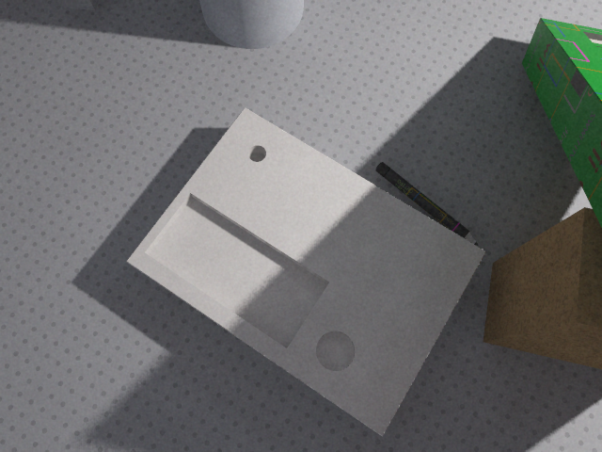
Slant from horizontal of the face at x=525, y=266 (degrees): 90 degrees
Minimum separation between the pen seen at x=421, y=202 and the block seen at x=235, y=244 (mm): 9 millimetres
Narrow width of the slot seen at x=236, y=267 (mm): 47 millimetres
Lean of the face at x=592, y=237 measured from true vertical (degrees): 90 degrees
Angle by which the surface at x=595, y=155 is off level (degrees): 90 degrees
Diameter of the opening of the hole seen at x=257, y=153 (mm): 12 millimetres
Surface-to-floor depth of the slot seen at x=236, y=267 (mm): 8 millimetres
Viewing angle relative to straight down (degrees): 17 degrees
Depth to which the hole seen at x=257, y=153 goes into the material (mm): 11 millimetres
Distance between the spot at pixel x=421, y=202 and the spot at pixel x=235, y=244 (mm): 130 millimetres
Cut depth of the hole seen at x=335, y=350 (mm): 5 millimetres
